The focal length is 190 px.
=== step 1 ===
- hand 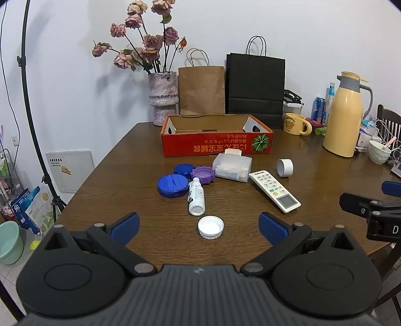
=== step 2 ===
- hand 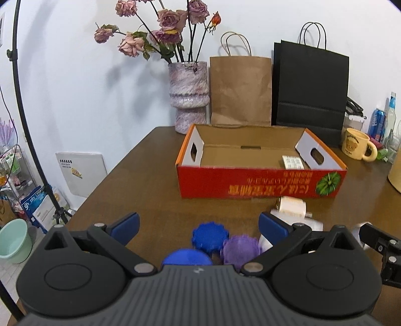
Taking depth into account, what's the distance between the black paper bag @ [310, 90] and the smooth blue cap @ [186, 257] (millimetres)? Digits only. 561
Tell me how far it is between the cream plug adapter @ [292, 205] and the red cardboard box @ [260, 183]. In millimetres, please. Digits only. 71
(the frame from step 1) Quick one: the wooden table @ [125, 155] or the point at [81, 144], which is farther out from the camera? point at [81, 144]
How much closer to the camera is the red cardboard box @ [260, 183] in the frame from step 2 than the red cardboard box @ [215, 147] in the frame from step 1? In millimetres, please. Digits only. 220
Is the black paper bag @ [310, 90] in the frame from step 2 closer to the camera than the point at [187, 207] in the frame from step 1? Nope.
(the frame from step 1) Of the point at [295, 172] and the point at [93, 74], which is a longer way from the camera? point at [93, 74]
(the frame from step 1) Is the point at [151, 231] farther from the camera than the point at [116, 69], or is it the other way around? point at [116, 69]
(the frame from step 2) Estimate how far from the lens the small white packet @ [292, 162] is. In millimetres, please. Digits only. 398
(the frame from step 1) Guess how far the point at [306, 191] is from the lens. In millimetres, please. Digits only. 379
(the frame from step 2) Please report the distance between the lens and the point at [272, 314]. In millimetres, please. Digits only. 36
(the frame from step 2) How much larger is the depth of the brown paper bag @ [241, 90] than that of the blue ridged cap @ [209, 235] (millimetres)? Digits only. 310
